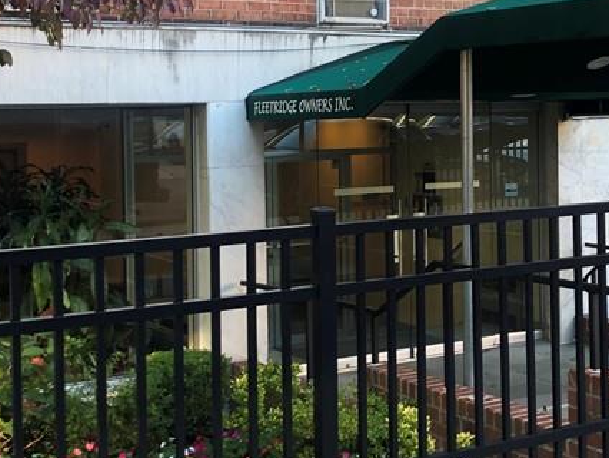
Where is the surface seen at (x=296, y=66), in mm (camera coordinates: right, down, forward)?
(-61, -1285, 8744)

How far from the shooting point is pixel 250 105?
8.47 metres

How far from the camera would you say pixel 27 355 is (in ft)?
23.8

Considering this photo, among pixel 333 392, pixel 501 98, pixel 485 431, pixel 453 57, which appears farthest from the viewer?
pixel 501 98

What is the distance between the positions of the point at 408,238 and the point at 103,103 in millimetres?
3155

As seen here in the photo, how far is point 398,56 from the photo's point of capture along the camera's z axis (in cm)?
716

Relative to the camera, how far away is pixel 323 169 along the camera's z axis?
30.5 feet

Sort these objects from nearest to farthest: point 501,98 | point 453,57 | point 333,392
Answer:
point 333,392, point 453,57, point 501,98

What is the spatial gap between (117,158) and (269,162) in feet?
3.90

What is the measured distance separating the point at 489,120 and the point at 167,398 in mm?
4630

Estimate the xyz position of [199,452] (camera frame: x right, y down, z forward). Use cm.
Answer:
(-55, 120, 623)

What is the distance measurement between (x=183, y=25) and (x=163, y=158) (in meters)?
1.08

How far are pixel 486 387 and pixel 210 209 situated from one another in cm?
261

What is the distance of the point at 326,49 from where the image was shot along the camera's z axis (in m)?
8.81

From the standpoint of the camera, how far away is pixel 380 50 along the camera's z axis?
27.9 ft

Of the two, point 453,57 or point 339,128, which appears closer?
point 453,57

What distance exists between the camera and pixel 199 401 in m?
6.66

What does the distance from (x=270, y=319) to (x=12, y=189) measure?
2.30m

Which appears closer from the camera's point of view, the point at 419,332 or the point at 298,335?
the point at 419,332

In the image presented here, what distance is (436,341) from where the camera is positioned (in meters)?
10.1

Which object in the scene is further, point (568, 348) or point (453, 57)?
point (568, 348)

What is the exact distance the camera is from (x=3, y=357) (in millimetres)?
7157

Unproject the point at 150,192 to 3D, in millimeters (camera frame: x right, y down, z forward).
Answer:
(-1169, -291, 8727)
